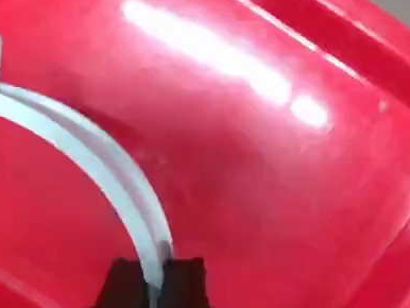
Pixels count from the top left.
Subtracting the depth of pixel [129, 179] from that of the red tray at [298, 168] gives 10 cm.
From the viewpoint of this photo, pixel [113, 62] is 23 cm away.
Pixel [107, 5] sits 22 cm from the camera.
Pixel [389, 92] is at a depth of 23 cm.
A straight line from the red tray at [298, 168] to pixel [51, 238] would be 15 cm long.
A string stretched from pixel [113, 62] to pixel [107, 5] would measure 3 cm.
